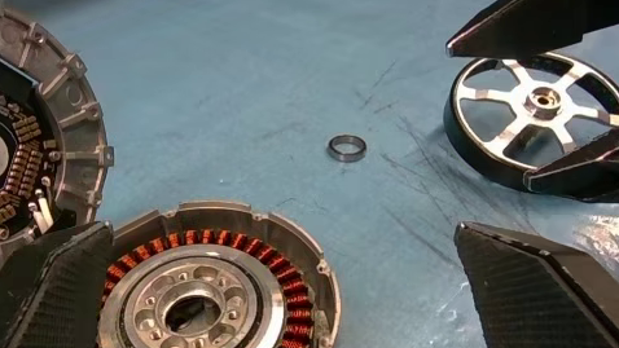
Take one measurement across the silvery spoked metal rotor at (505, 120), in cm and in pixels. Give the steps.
Real span ≈ 7.8 cm
Edges: (457, 152), (589, 65)
Span in pixels = √((589 − 457)² + (152 − 65)²) = 158 px
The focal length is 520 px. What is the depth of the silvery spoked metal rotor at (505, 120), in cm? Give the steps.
Distance = focal length × real span / span in pixels = 520 × 7.8 / 158 = 25.7 cm
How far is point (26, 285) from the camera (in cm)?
7.3
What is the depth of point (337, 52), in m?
0.362
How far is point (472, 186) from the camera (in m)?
0.246
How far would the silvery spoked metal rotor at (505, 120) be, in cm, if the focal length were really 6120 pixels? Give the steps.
Distance = focal length × real span / span in pixels = 6120 × 7.8 / 158 = 302.1 cm
